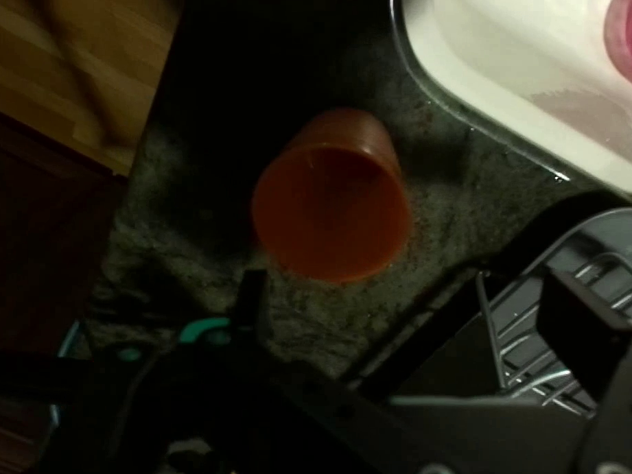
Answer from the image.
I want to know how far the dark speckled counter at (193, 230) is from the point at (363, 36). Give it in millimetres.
177mm
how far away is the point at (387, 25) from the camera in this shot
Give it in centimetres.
27.1cm
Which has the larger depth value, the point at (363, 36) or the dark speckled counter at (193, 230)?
The dark speckled counter at (193, 230)
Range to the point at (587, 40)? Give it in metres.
0.446m
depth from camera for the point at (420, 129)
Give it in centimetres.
29.8cm
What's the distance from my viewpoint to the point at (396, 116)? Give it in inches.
11.7in
